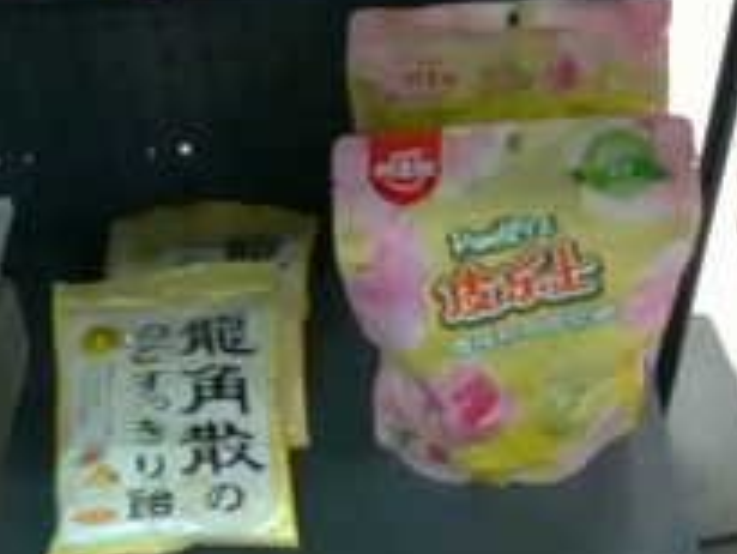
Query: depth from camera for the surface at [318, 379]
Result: 69.7 centimetres
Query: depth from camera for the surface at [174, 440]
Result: 62.8 centimetres
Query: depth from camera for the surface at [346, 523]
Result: 62.1 centimetres
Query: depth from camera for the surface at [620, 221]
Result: 54.7 centimetres
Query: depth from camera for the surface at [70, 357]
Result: 66.7 centimetres
